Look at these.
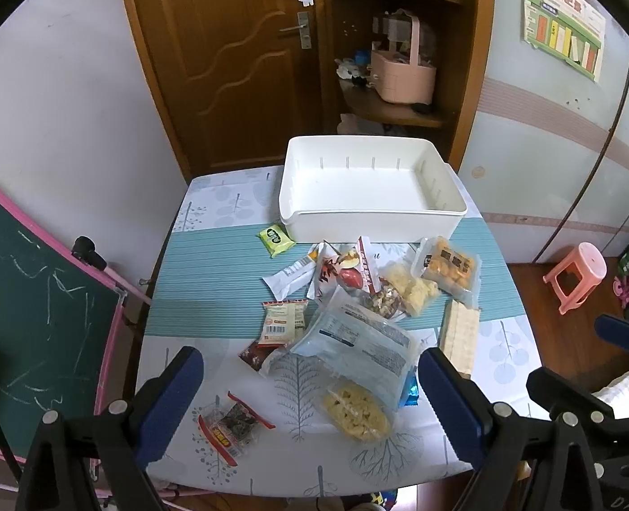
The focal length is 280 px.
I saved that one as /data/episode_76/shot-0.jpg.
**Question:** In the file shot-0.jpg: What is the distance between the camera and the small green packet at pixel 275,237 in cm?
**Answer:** 47.4 cm

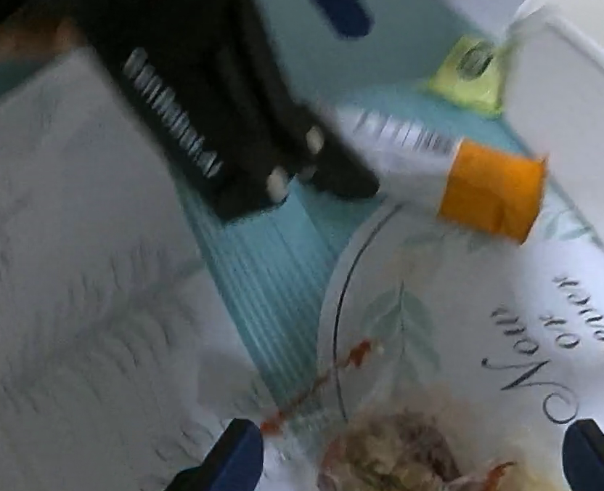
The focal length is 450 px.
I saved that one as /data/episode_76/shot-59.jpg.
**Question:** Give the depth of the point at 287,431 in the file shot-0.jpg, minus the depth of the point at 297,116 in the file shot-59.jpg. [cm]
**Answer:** 16.9 cm

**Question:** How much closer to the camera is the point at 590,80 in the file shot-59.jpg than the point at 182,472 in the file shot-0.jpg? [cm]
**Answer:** 11.4 cm

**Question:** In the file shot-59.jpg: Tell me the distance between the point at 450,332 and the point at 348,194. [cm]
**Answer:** 7.0 cm

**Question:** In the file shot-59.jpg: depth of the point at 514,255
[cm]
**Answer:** 18.3 cm

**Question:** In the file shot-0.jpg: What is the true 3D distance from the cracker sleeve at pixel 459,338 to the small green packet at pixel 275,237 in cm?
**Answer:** 33.8 cm

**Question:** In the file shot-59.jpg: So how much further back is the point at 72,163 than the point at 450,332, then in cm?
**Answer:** 8.1 cm

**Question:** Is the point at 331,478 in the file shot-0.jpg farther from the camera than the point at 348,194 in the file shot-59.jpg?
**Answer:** yes

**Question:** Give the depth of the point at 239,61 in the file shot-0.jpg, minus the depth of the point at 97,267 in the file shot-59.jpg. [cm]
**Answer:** 80.5 cm

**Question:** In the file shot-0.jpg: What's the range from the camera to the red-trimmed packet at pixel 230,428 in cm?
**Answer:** 28.6 cm

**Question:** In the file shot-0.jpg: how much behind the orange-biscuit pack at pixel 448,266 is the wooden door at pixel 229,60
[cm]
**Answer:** 61.7 cm

